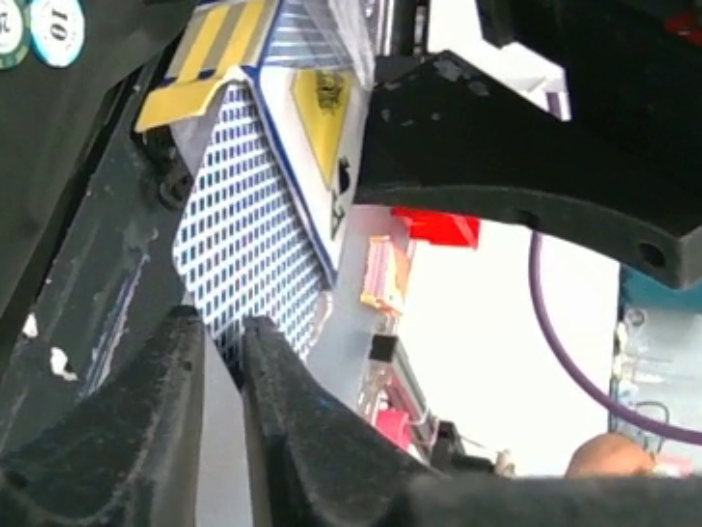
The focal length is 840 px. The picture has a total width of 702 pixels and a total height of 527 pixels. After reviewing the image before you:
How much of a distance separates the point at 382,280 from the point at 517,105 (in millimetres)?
671

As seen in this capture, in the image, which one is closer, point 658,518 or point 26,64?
point 658,518

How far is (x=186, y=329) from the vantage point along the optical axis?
0.126 meters

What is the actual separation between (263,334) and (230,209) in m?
0.035

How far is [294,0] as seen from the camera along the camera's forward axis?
0.180m

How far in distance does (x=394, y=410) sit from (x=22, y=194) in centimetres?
66.3

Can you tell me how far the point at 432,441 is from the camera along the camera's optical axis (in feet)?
3.667

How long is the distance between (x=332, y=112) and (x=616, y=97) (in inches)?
2.60

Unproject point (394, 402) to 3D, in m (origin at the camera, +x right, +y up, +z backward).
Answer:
(0.045, -0.157, -0.974)

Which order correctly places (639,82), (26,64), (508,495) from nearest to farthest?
(508,495)
(639,82)
(26,64)

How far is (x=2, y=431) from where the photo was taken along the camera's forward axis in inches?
14.89

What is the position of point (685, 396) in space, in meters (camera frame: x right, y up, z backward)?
(0.964, -0.385, -2.616)

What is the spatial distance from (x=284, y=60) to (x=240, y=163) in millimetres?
31

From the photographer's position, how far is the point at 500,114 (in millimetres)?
231

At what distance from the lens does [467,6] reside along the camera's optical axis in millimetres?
460

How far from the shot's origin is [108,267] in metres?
0.451

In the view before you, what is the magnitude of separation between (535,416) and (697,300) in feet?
5.067

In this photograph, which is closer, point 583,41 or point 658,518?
point 658,518

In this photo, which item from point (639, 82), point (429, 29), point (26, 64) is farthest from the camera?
point (429, 29)

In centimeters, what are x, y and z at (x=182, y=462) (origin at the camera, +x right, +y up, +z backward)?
(-2.0, -2.3, -9.6)

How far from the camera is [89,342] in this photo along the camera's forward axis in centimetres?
43.8

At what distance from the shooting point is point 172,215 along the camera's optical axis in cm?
50.4

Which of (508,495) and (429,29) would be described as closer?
(508,495)
